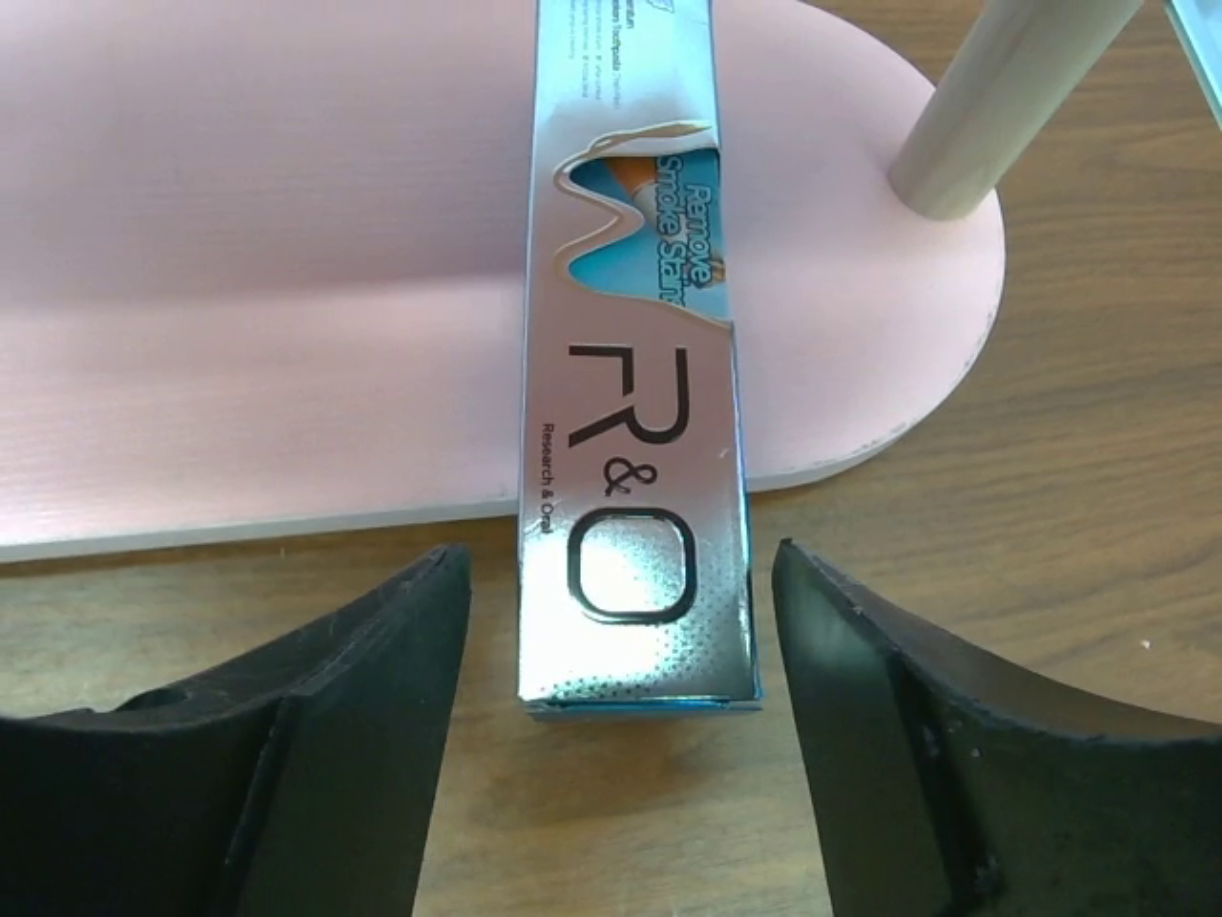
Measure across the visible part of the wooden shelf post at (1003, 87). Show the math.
Physical size ≈ 2.9 cm
Endpoints: (959, 52), (1045, 121)
Apparent size = sqrt((1045 - 959)^2 + (121 - 52)^2) = 110 px
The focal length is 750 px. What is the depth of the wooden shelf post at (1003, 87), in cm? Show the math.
Depth = focal length * physical size / apparent size = 750 * 2.9 / 110 = 19.8 cm
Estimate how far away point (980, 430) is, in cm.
24.1
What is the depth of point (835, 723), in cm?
10.7
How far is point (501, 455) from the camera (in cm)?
19.6
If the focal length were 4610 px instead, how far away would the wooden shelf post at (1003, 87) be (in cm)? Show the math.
Depth = focal length * physical size / apparent size = 4610 * 2.9 / 110 = 121.5 cm
